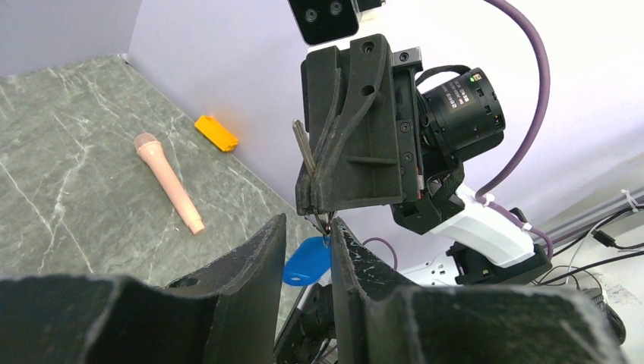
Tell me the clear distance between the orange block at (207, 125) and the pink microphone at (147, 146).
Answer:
14.4 centimeters
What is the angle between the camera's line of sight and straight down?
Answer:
55 degrees
